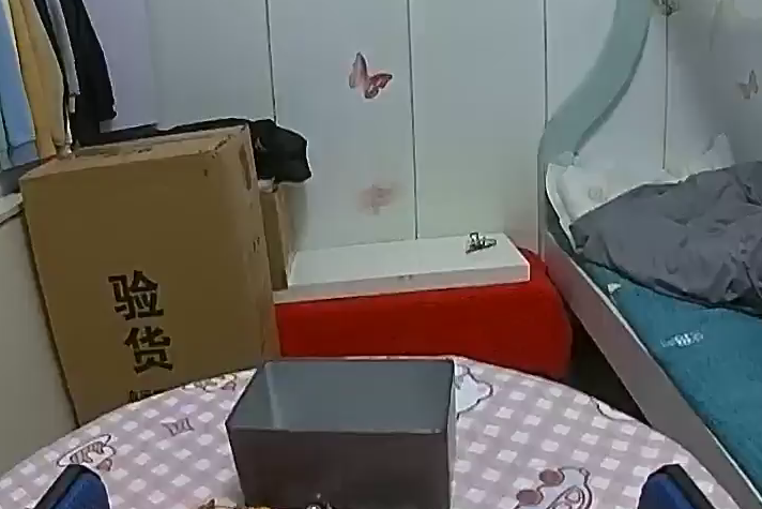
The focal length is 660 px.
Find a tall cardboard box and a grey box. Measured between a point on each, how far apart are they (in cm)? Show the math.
Tall cardboard box: pixel (145, 234), depth ≈ 122.2 cm
Grey box: pixel (340, 432), depth ≈ 40.2 cm
Gap in the image plane ≈ 45.8 cm
Depth gap = 122.2 − 40.2 = 82.0 cm
Distance = √(gap in the image plane² + depth gap²) = √(45.8² + 82.0²) = 93.9 cm
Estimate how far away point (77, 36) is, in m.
1.514
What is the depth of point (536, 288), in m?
1.675
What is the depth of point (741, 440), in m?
0.875
